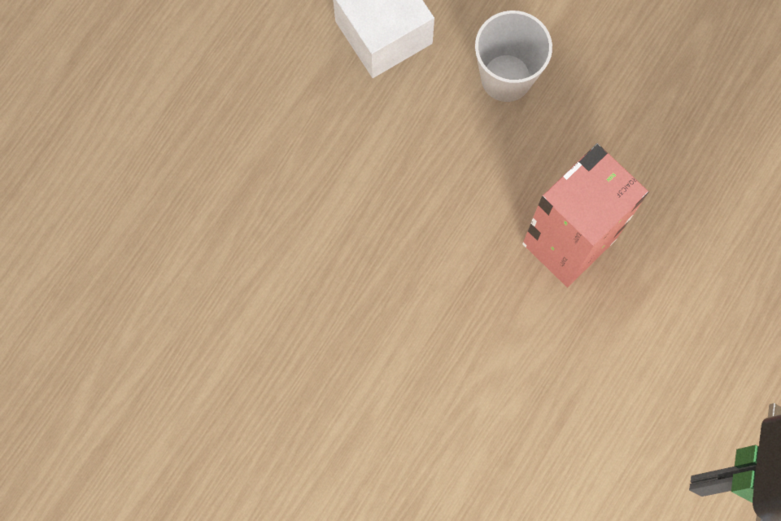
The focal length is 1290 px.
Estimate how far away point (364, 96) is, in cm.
136.3
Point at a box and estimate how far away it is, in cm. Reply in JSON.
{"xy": [583, 214], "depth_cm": 114.7}
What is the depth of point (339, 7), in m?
1.320
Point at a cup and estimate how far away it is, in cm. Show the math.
Location: (512, 54)
Edge pixels: (506, 12), (523, 95)
Span in the image = √((523 - 506)² + (95 - 12)²) = 85 px
Real span ≈ 8.7 cm
Depth = focal length × real span / span in the image = 1290 × 8.7 / 85 = 132.0 cm
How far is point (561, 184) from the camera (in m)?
1.154
